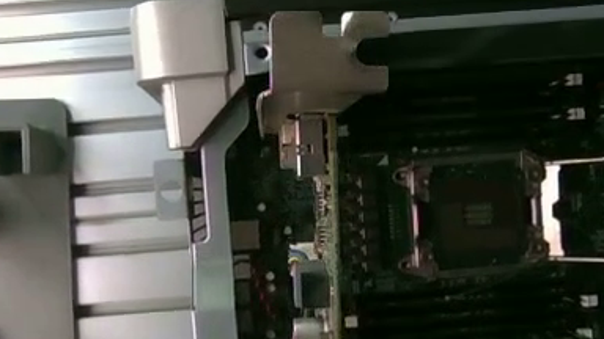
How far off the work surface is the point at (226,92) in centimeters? 16.5
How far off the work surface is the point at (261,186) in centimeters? 1.8
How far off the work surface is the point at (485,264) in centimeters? 1.8
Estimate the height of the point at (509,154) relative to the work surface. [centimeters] 1.8
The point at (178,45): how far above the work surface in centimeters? 16.8
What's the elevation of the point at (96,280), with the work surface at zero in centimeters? 0.0
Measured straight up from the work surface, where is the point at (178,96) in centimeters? 16.5
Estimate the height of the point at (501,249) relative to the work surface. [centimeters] 1.8
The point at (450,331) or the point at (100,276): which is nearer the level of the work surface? point at (100,276)
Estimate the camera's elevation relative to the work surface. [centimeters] 40.4
